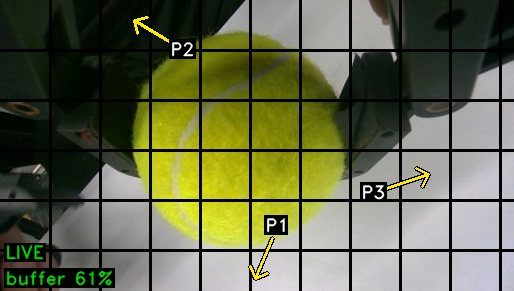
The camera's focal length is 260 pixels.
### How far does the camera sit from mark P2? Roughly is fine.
around 287 mm

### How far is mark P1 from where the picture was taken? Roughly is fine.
around 173 mm

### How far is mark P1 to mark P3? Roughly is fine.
around 124 mm

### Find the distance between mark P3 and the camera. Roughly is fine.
around 147 mm

